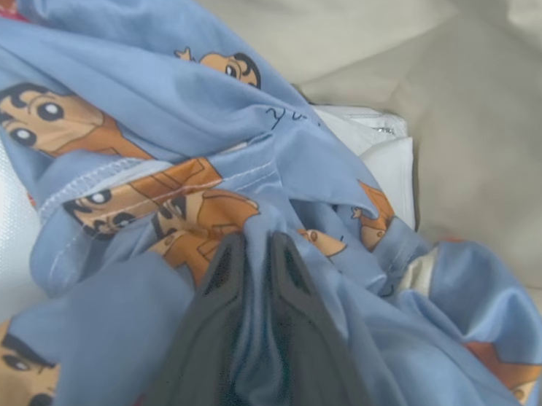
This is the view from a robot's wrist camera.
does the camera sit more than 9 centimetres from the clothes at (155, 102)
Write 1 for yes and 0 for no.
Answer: 1
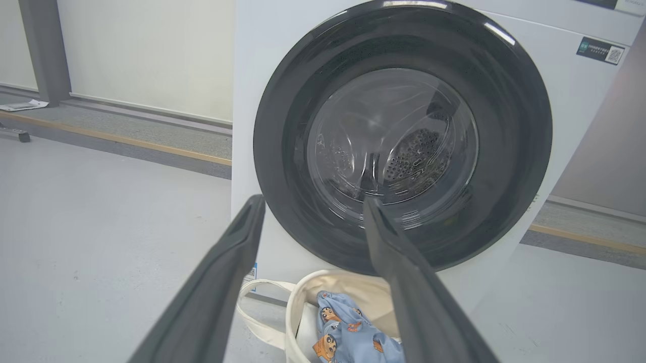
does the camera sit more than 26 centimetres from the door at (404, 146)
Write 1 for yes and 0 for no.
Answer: 1
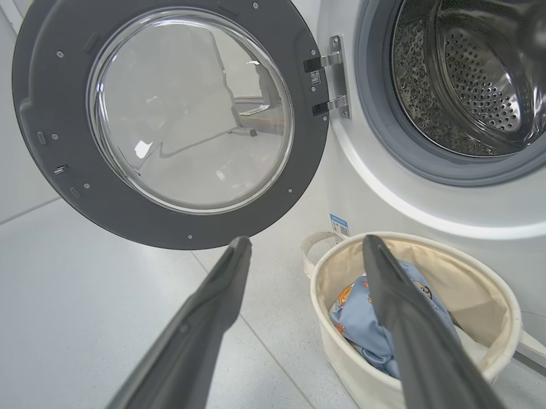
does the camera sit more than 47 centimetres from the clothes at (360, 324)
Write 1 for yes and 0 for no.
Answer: 0
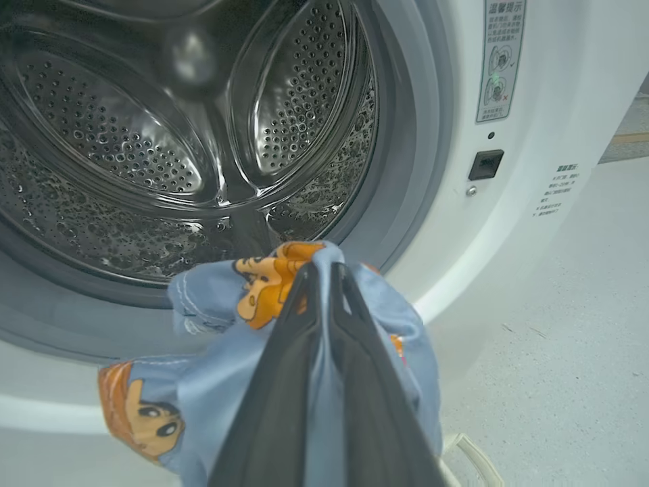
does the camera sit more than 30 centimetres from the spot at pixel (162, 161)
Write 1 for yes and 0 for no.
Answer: 1
